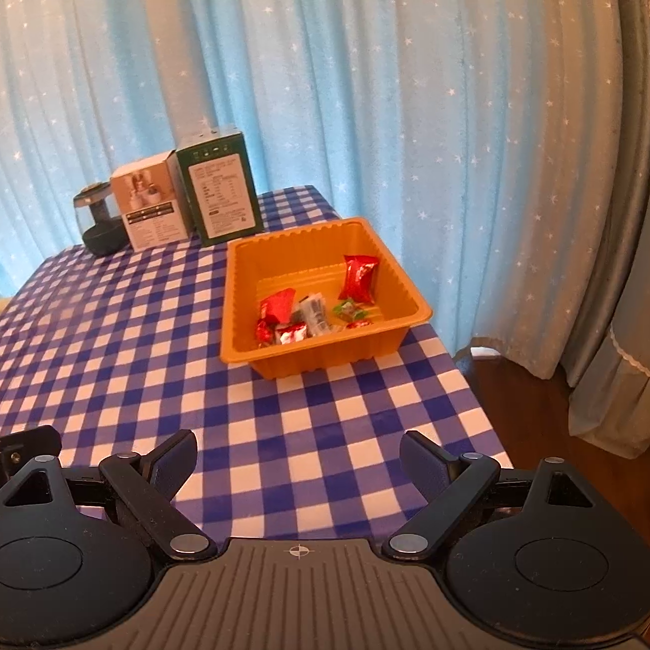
> Grasp planning: width of the orange plastic tray?
a. 10.9 cm
b. 21.4 cm
c. 2.8 cm
d. 5.6 cm
b. 21.4 cm
> The green box — depth?
a. 105.2 cm
b. 61.1 cm
c. 20.6 cm
d. 35.5 cm
b. 61.1 cm
> Which lies at the greater depth: the red snack packet located at (362,267) or the orange plastic tray?
a. the red snack packet
b. the orange plastic tray
b. the orange plastic tray
